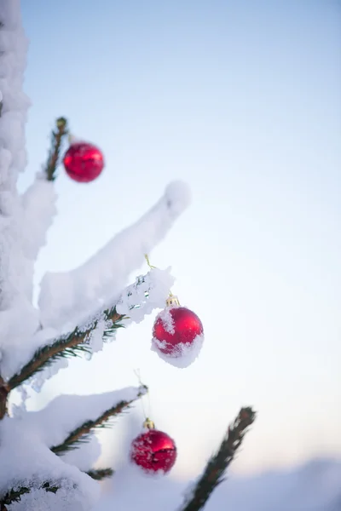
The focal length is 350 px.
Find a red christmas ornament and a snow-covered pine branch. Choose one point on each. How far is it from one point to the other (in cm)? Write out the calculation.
Red christmas ornament: at (177, 334), depth ≈ 37.7 cm
Snow-covered pine branch: at (83, 333), depth ≈ 38.7 cm
Offset in the image plane ≈ 10.4 cm
Depth offset = 38.7 - 37.7 = 1.0 cm
Total distance = √(offset in the image plane² + depth offset²) = √(10.4² + 1.0²) = 10.4 cm
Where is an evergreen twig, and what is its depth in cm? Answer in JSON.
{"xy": [64, 347], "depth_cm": 40.4}
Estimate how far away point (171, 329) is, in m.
0.379
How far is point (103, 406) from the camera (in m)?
0.491
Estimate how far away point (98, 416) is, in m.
0.482
